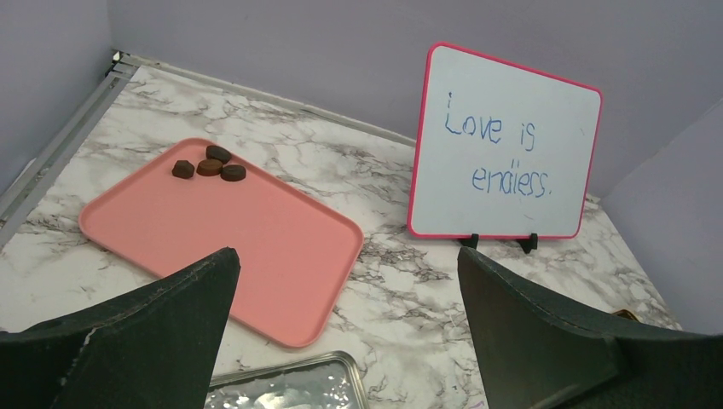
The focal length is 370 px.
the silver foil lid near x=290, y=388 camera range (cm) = 38.6
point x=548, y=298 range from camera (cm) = 9.2
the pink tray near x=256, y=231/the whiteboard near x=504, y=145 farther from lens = whiteboard
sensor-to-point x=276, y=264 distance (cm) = 47.6
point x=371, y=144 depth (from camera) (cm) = 74.2
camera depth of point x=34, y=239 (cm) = 38.5
